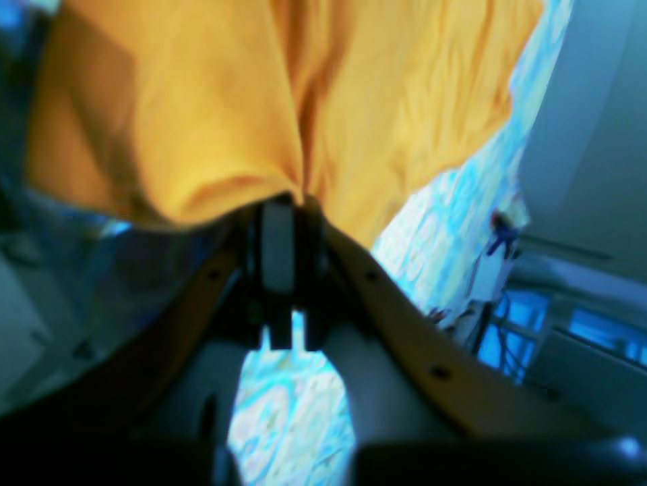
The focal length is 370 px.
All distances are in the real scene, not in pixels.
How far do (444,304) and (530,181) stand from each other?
340 mm

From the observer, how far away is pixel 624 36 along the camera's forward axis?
0.637 meters

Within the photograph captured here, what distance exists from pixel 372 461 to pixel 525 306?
3.694 metres

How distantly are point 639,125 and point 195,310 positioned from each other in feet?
2.775

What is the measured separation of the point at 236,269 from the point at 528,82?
62.9 centimetres

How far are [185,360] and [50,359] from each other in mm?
1125

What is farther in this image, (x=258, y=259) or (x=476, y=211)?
(x=476, y=211)

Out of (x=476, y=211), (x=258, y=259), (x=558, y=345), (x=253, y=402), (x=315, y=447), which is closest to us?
(x=258, y=259)

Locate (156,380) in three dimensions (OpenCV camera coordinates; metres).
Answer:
(-0.026, 0.021, 0.054)

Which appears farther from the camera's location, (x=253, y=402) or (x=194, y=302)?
(x=253, y=402)

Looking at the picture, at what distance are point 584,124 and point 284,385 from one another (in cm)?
74.4

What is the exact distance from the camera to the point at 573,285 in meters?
2.858

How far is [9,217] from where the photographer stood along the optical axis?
728 millimetres

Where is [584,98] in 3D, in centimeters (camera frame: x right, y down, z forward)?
(45.4, -25.2, 69.0)

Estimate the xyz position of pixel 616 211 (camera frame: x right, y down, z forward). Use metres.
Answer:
(0.537, -0.058, 0.732)

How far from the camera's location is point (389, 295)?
0.079 meters

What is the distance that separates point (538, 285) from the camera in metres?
2.357

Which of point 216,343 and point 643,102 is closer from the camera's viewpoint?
point 216,343

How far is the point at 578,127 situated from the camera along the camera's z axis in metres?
0.710

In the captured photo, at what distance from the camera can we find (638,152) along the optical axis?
686 mm

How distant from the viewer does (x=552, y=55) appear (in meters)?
0.663

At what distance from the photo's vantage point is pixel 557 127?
72.5 cm

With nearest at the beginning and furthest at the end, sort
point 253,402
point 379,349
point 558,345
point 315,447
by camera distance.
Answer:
point 379,349 < point 253,402 < point 315,447 < point 558,345
